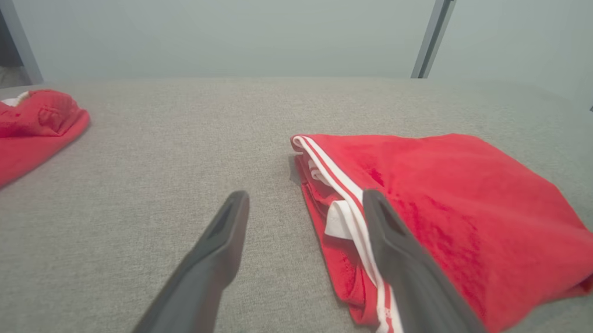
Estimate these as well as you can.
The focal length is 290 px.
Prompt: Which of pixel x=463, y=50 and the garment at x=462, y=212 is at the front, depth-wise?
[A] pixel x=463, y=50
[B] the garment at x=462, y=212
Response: [B]

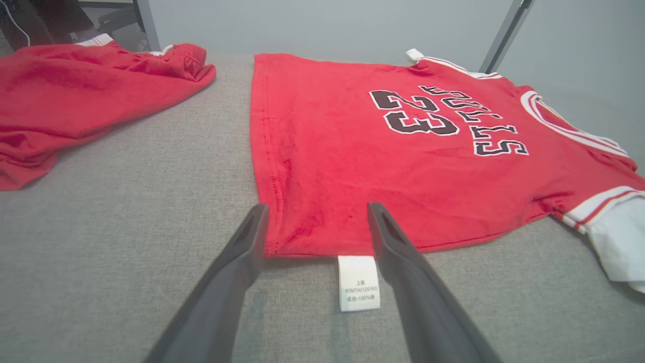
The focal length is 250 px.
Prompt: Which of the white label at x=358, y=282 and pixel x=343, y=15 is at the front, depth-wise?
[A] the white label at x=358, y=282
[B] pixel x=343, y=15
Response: [A]

